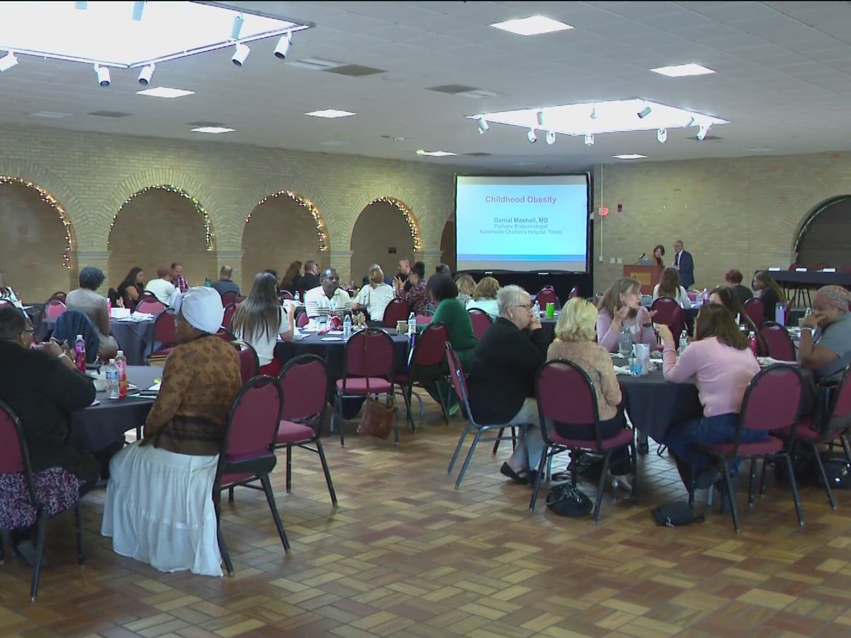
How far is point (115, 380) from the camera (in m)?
5.01
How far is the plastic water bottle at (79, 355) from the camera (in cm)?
552.0
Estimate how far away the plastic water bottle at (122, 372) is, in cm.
507.4
